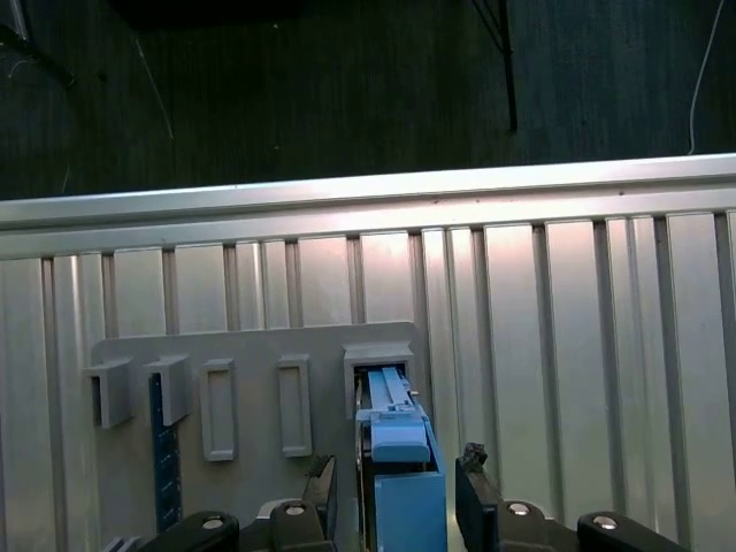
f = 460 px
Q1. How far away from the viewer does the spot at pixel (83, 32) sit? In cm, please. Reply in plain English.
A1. The camera sees the spot at pixel (83, 32) at a depth of 111.0 centimetres.

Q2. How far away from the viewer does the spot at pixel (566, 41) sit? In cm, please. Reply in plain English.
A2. The camera sees the spot at pixel (566, 41) at a depth of 113.1 centimetres.

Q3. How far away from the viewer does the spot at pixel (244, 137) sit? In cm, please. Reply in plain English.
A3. The camera sees the spot at pixel (244, 137) at a depth of 110.2 centimetres.

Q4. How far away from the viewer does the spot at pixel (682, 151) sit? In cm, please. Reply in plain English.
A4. The camera sees the spot at pixel (682, 151) at a depth of 112.6 centimetres.

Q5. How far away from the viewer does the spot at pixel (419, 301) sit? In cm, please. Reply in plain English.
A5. The camera sees the spot at pixel (419, 301) at a depth of 29.2 centimetres.

